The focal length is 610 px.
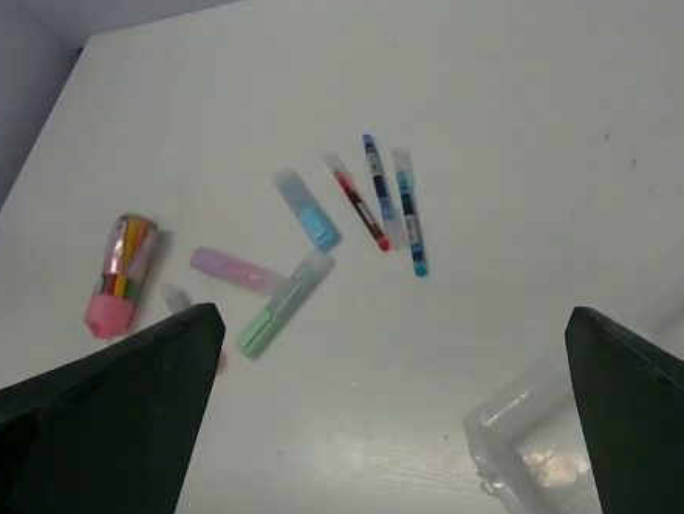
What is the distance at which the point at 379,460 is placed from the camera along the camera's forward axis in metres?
0.468

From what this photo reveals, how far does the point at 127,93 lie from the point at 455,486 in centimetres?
70.7

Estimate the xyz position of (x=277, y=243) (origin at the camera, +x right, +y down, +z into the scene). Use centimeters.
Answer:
(-6.2, -1.3, 61.5)

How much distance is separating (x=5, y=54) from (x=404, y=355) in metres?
0.818

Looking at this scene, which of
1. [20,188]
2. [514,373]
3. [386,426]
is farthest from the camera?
[20,188]

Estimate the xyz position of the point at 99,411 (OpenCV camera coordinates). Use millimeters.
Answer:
(-37, 24, 100)

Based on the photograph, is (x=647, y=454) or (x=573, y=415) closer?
(x=647, y=454)

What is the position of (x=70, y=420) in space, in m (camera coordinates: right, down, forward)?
(-0.039, 0.023, 0.092)

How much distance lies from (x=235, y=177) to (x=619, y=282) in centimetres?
42.6

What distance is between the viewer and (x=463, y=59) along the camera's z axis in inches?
23.99

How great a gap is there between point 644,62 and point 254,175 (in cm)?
40.8

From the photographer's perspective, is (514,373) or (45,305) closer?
(514,373)

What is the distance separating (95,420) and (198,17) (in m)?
0.885

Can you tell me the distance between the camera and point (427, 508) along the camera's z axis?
435mm

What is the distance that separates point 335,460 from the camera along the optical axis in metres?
0.486

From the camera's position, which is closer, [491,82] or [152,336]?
[152,336]

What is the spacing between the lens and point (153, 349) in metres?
0.119

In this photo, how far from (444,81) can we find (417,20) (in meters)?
0.107

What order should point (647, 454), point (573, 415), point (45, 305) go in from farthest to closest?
point (45, 305) > point (573, 415) > point (647, 454)

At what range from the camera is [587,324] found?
0.129 m

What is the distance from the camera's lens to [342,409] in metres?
0.503

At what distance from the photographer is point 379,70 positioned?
659 millimetres

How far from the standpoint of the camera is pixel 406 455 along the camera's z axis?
459 mm
